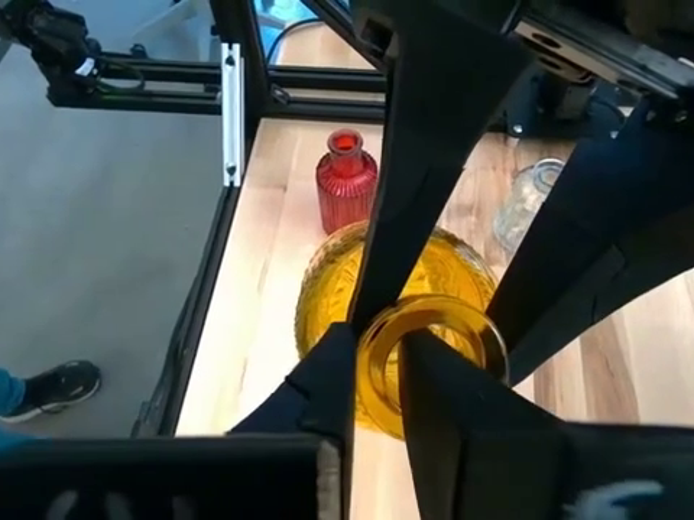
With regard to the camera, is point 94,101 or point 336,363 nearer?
point 336,363

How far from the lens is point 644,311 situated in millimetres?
410

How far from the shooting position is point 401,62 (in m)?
0.087

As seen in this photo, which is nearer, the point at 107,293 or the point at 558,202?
the point at 558,202

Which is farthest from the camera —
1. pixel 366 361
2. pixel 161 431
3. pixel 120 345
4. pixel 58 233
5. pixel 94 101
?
pixel 58 233

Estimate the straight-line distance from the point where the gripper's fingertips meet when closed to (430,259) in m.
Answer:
0.027

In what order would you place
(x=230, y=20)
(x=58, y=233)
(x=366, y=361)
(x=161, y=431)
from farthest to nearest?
(x=58, y=233), (x=230, y=20), (x=161, y=431), (x=366, y=361)

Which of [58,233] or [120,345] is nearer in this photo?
[120,345]

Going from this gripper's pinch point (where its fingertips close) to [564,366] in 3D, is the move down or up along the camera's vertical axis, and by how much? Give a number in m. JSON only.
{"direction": "down", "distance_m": 0.068}

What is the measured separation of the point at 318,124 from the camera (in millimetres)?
531

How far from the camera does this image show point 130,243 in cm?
130.9

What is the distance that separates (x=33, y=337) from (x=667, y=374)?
4.339 feet

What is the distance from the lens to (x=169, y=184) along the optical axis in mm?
1415

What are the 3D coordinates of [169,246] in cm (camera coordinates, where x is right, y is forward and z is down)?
(-50.0, 130.5, -3.9)

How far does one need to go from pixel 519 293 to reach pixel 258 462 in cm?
9.3

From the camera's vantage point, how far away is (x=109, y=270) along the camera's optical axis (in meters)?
1.266

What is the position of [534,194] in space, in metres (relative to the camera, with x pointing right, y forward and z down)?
(0.157, 0.397, -0.055)

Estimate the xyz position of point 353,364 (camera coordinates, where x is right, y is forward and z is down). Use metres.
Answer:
(0.001, 0.084, 0.019)

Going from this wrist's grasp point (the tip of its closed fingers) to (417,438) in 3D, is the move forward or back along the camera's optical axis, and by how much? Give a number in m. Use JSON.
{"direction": "back", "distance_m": 0.023}

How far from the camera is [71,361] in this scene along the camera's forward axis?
3.641 ft

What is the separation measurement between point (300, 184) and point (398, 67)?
40.9 centimetres

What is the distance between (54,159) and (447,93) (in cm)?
171.0

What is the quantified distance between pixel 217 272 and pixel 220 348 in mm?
77

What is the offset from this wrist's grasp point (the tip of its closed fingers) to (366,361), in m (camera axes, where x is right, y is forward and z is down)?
(-0.003, -0.005, 0.004)

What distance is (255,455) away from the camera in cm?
3.5

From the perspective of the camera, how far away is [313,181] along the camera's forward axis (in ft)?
1.613

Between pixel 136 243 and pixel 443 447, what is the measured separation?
1.383 m
